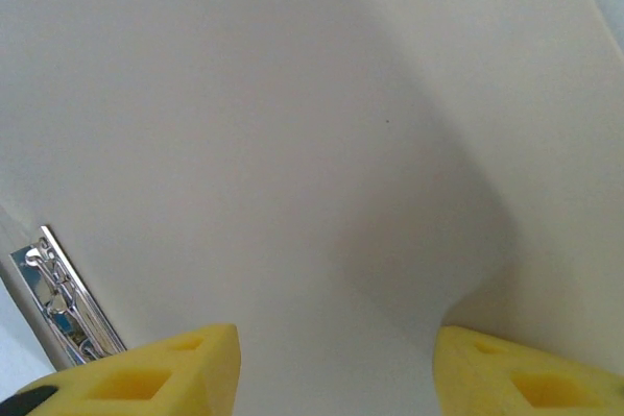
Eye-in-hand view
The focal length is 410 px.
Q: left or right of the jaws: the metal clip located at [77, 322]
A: Left.
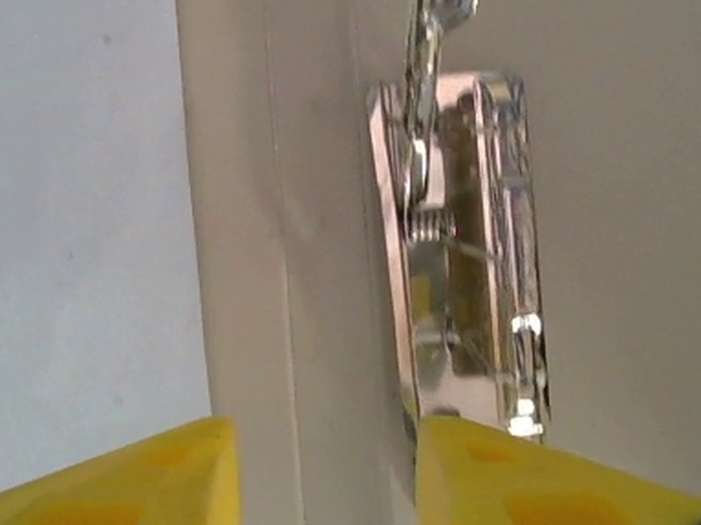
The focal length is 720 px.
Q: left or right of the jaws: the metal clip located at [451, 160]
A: Right.
